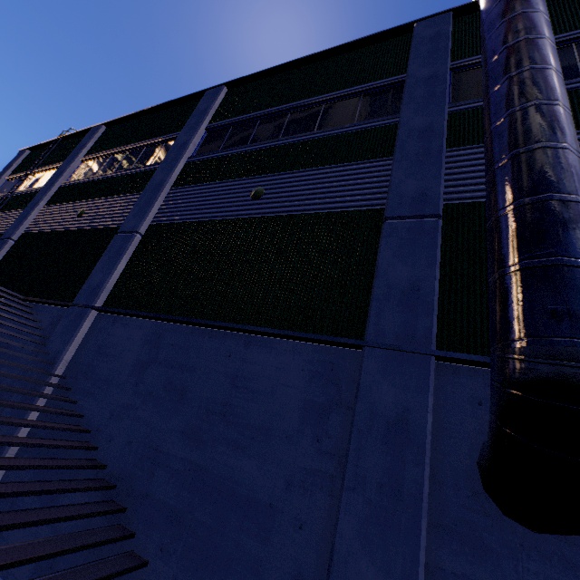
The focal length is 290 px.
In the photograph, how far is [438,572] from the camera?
3.15 metres

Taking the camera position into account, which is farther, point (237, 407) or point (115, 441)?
point (115, 441)

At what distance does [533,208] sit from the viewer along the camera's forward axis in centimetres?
317

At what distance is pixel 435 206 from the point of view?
5.19 m

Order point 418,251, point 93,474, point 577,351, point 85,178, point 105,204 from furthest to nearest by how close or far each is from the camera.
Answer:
1. point 85,178
2. point 105,204
3. point 93,474
4. point 418,251
5. point 577,351

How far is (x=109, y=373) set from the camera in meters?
6.44

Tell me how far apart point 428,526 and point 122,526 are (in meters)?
4.59

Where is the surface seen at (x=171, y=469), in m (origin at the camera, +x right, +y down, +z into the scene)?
(-1.97, 2.99, 4.82)

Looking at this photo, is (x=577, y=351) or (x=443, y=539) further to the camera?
(x=443, y=539)

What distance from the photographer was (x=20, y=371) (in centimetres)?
770

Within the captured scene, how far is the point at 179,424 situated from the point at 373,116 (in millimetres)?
8509

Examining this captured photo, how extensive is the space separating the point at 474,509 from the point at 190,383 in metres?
4.62

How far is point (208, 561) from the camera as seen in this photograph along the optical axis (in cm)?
399

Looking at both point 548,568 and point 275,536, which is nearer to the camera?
point 548,568

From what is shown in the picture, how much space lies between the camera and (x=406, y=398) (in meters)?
3.88

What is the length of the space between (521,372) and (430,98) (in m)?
6.64

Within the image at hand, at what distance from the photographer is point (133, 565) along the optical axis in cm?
409

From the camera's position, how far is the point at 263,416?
4.70m

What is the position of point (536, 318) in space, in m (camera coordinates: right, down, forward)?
(2.27, 0.26, 2.67)

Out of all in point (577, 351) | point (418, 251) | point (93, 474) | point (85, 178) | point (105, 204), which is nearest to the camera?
point (577, 351)

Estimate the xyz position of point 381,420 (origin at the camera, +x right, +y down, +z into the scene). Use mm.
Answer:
(1226, 1733, 3865)

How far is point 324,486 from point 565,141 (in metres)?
5.25

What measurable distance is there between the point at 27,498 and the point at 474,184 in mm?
10389
